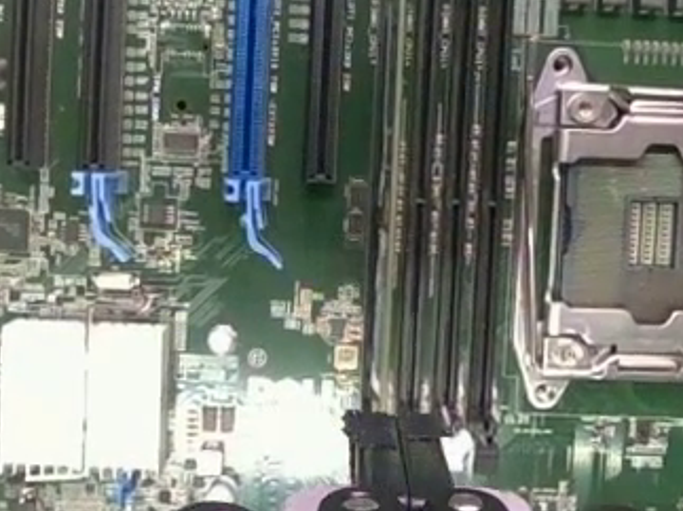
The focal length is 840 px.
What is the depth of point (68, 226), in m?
0.235
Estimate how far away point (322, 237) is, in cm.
23.7
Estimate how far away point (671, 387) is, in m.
0.242
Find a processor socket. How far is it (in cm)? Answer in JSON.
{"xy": [652, 250], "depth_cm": 23.8}
